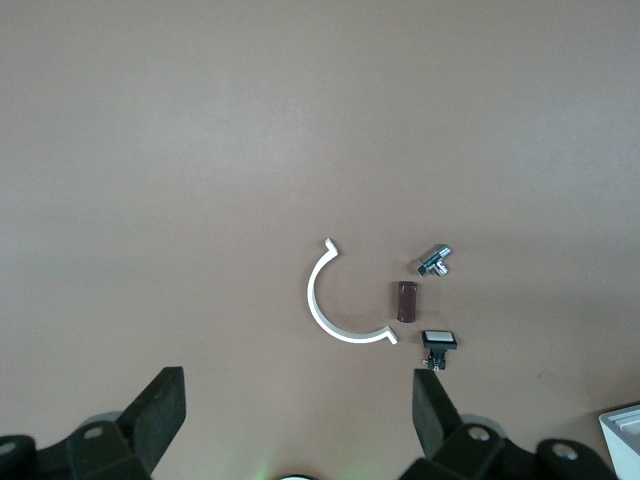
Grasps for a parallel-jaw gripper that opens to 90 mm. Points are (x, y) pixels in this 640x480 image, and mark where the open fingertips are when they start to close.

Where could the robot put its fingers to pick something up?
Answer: [[421, 350], [462, 336]]

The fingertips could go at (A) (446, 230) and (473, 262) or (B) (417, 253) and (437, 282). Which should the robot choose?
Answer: B

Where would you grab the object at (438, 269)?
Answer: [[425, 248], [445, 278]]

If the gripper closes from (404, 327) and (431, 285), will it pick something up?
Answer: No

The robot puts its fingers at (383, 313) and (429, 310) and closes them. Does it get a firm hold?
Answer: Yes

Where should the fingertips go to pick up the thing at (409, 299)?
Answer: [[391, 299], [421, 300]]

